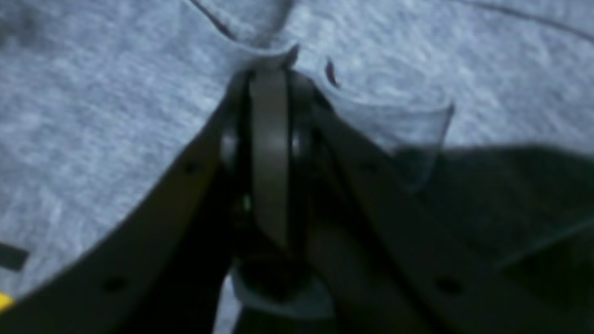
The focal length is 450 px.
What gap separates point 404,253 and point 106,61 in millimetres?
94

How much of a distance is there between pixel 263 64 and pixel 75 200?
67 millimetres

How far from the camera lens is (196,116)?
11.8cm

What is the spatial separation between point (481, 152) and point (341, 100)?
0.117 feet

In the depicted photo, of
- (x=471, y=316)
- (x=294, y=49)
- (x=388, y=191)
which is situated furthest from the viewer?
(x=294, y=49)

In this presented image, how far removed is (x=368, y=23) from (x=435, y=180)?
0.042m

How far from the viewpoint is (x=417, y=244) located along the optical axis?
0.069 metres

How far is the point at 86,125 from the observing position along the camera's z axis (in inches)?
4.77

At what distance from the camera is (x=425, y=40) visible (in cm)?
10.7

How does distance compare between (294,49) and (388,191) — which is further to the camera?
(294,49)

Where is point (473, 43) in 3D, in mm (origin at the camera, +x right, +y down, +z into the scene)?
(42, -29, 106)

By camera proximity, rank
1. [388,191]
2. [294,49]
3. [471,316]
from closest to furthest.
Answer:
[471,316] → [388,191] → [294,49]

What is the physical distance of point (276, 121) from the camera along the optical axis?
0.095 m

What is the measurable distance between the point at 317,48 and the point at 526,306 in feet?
0.242

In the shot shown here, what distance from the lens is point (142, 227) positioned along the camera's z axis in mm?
71

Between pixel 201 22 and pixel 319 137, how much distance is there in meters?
0.046

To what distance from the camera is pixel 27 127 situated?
123 millimetres

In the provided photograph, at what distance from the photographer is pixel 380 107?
0.108 metres

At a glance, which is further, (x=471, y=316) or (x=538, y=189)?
(x=538, y=189)

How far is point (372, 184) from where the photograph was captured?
8.1 centimetres

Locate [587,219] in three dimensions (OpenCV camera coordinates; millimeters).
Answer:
(66, 12, 107)

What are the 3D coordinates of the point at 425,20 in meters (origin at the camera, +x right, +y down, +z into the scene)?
(0.031, -0.036, 0.107)

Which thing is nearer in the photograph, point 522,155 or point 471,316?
point 471,316
